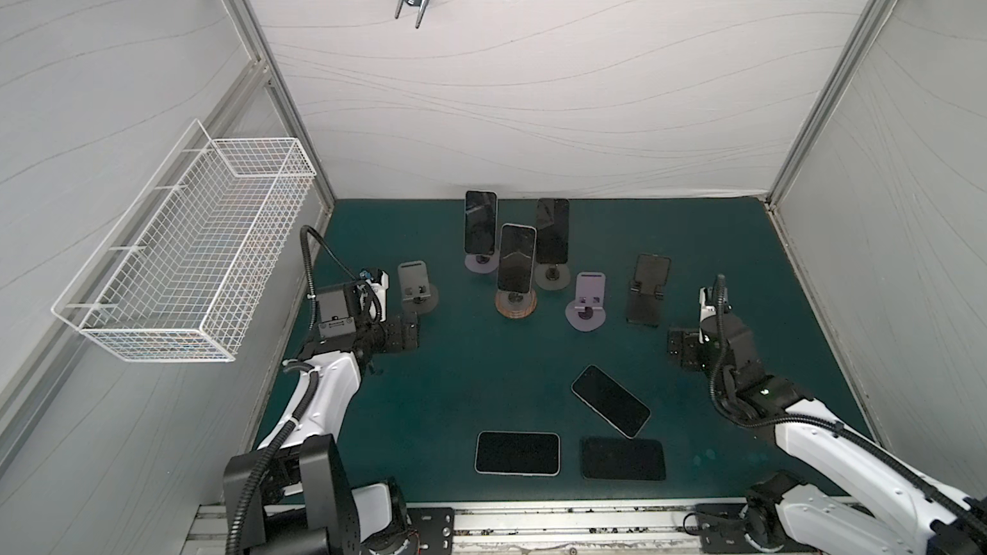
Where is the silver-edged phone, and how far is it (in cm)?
(622, 410), 89.4 cm
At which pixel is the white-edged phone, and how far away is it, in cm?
(506, 452), 82.5 cm
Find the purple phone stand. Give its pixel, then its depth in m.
(587, 312), 1.011 m
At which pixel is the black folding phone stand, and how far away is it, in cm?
(646, 292), 100.1 cm
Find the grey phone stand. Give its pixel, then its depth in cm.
(419, 296), 99.5 cm
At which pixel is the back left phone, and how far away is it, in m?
(480, 228), 1.045 m
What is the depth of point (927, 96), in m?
0.804
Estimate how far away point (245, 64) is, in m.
0.929
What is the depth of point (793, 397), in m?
0.599
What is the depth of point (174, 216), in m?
0.695
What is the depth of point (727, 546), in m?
0.740
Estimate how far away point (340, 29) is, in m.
0.923
